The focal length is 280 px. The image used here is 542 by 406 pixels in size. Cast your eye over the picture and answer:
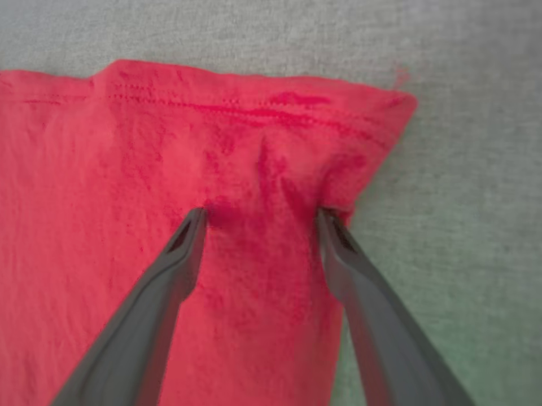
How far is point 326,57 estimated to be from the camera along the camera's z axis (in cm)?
11.0

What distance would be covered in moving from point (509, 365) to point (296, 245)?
8.0 cm

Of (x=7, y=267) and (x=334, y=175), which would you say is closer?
(x=334, y=175)

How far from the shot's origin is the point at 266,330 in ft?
0.356

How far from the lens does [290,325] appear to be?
107 mm

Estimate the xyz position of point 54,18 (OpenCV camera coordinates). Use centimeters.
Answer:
(-13.5, -11.6, 15.7)

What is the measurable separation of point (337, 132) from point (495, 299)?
0.077 m

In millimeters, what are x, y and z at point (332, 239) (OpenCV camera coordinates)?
(19, 12, 89)

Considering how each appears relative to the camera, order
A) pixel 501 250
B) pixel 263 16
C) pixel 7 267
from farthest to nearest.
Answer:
pixel 7 267 > pixel 263 16 > pixel 501 250

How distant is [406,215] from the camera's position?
0.101 meters

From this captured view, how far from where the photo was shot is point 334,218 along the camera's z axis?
0.099 meters

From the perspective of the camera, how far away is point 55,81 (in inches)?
5.71

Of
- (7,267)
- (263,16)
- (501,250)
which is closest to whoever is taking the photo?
(501,250)

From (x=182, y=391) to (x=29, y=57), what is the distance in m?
0.217

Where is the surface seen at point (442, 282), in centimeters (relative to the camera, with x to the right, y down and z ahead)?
(5.9, 2.8, 9.7)

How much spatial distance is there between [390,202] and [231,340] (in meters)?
0.083

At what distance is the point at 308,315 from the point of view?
105 millimetres

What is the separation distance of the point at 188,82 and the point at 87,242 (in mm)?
95

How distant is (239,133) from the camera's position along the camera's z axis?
113mm

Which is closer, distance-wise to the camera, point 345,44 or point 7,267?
point 345,44

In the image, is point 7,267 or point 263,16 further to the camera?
point 7,267

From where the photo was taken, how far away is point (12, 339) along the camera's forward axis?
5.91 inches

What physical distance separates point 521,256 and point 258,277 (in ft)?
0.293
